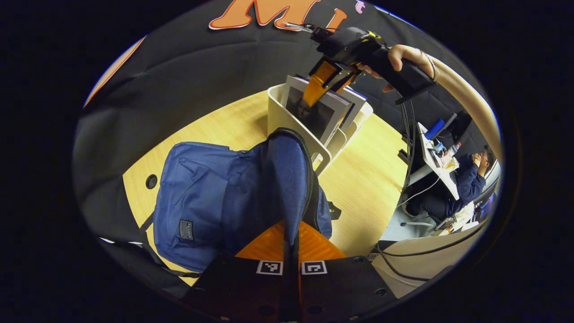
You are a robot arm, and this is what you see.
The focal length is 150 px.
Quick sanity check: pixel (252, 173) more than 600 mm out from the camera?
No.
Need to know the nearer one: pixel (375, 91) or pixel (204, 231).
Pixel (204, 231).
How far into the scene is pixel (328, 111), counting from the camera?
About 268 mm.
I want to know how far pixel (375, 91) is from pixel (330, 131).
About 1056 mm.
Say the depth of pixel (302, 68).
About 555 mm.
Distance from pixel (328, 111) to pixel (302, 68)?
About 494 mm.
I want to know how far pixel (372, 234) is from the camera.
About 334 mm.
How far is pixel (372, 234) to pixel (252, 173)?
About 411 mm.
